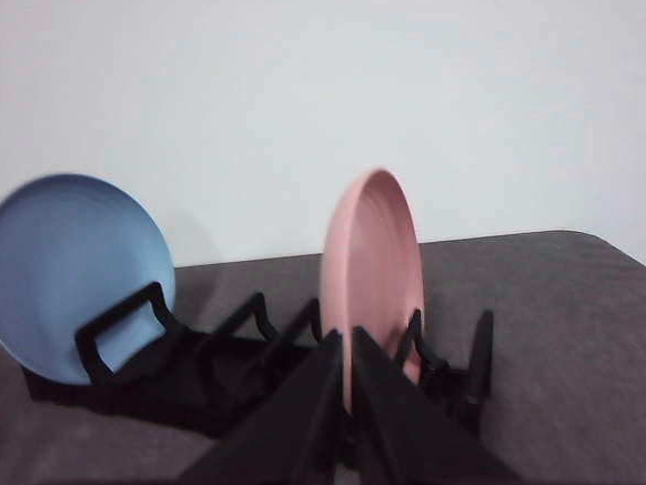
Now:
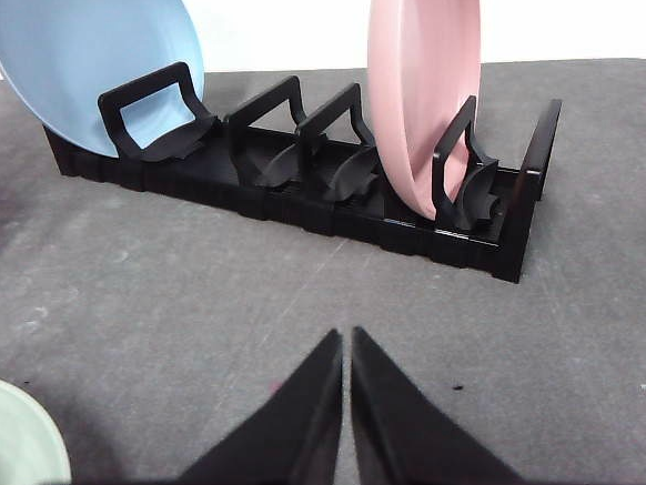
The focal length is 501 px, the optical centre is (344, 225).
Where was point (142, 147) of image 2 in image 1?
[114, 371]
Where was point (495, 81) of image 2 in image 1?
[441, 262]
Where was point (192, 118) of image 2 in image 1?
[162, 330]
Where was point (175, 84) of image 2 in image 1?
[147, 301]
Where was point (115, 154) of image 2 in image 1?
[88, 381]
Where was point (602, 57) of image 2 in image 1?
[530, 231]
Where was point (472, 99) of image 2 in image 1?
[417, 312]
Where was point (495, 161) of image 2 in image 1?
[444, 363]
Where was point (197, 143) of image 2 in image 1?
[166, 357]
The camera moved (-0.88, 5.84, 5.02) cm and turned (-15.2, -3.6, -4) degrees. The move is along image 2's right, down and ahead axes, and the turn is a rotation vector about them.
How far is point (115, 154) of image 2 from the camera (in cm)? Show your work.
Same point in image 1: (88, 381)
Lens distortion: small
Without the rotation = (88, 381) rotated by (15.2, 3.6, 4) degrees = (131, 225)
Disparity in y = 225 - 154 = 71 px
Pixels from centre = 225 - 225 = 0 px
Depth = (focal length · move down - pixels from centre · move ahead) / disparity = (501 · 5.84 - 0 · 5.02) / 71 = (2925.84 - 0) / 71 = 2925.84 / 71 = 41.2 cm
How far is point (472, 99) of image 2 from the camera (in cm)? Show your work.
Same point in image 1: (417, 312)
Lens distortion: small
Without the rotation = (417, 312) rotated by (15.2, 3.6, 4) degrees = (447, 184)
Disparity in y = 184 - 99 = 85 px
Pixels from centre = 184 - 225 = -41 px
Depth = (focal length · move down - pixels from centre · move ahead) / disparity = (501 · 5.84 - (-41) · 5.02) / 85 = (2925.84 - (-205.82)) / 85 = 3131.66 / 85 = 36.8 cm
